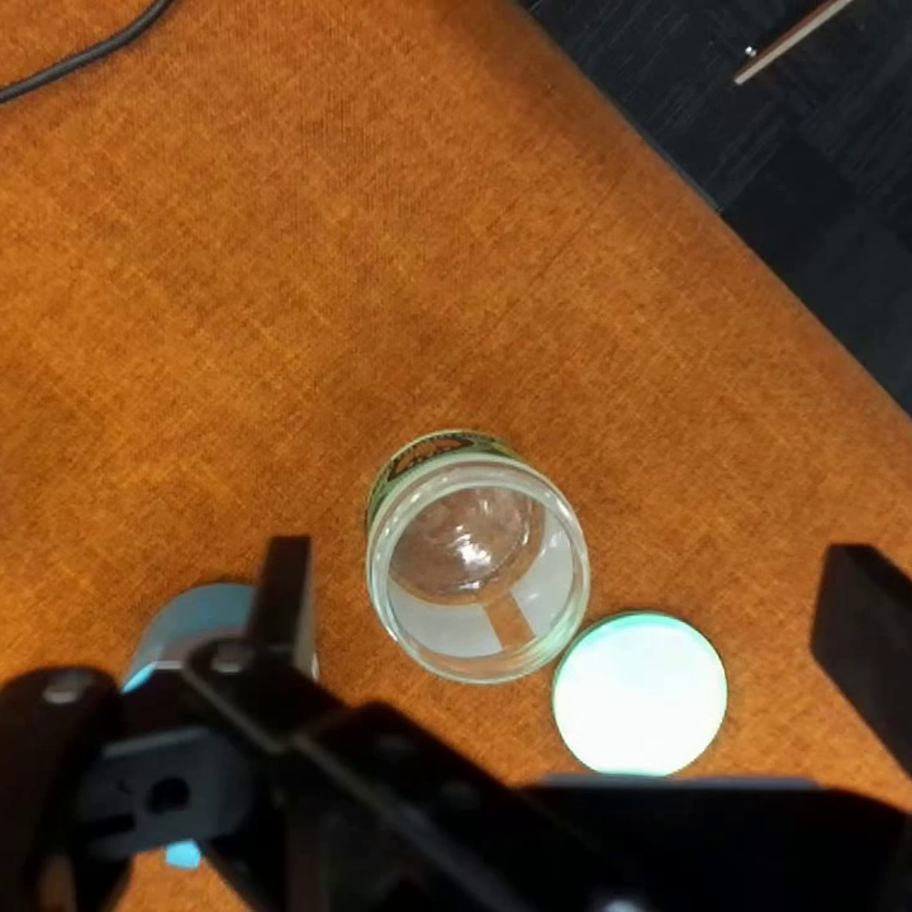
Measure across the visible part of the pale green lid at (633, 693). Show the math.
True size ≈ 8.7 cm
Edges: (551, 693), (727, 693)
Size in the image = 727 − 551 = 176 px
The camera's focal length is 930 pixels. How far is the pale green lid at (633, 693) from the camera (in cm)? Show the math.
Distance = focal length × true size ÷ size in the image = 930 × 8.7 ÷ 176 = 46.0 cm
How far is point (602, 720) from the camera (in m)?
0.46
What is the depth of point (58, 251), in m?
0.42
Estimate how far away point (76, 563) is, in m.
0.45
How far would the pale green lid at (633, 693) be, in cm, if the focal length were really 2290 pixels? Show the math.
Distance = focal length × true size ÷ size in the image = 2290 × 8.7 ÷ 176 = 113.2 cm
